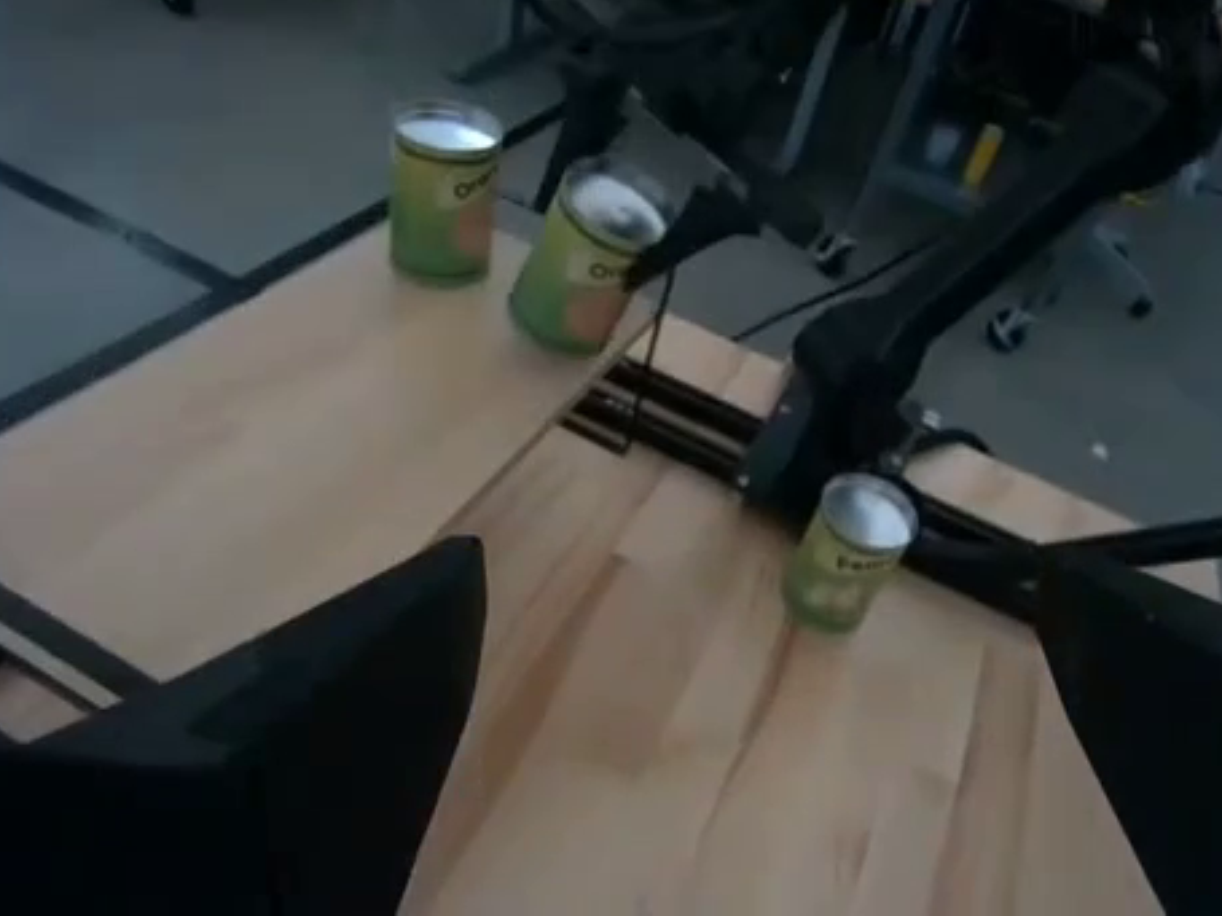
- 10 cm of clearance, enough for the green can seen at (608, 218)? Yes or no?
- Yes.
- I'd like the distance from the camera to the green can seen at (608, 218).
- Its depth is about 47.4 cm.
